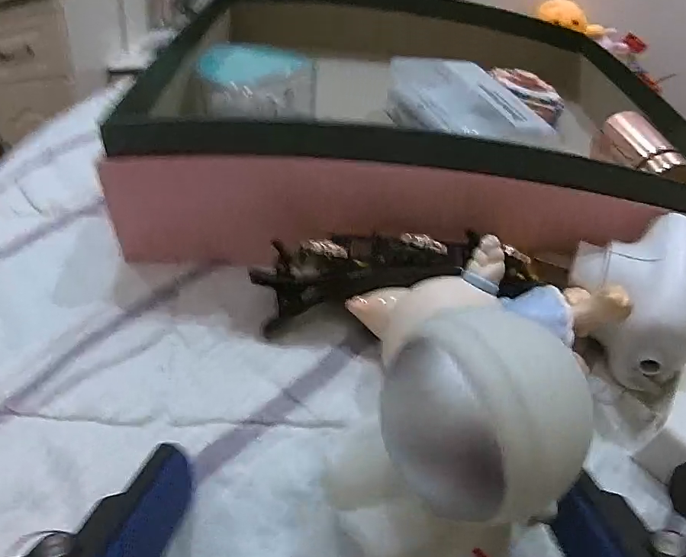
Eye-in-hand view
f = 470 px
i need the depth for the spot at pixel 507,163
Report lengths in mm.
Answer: 146 millimeters
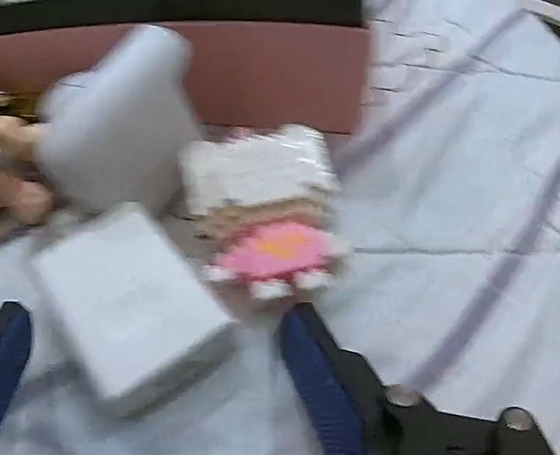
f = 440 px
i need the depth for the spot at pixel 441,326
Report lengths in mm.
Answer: 126 millimeters
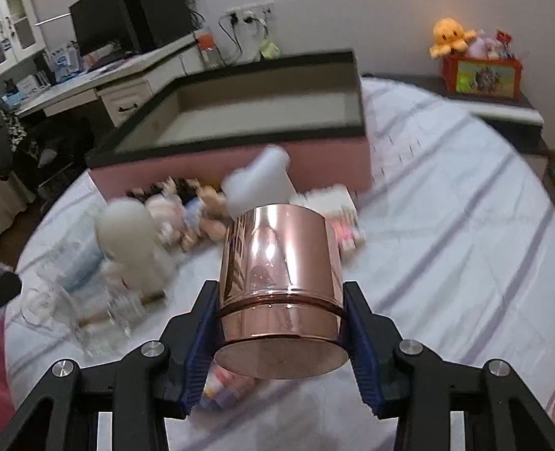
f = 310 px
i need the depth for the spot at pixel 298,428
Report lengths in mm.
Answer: 130 millimeters
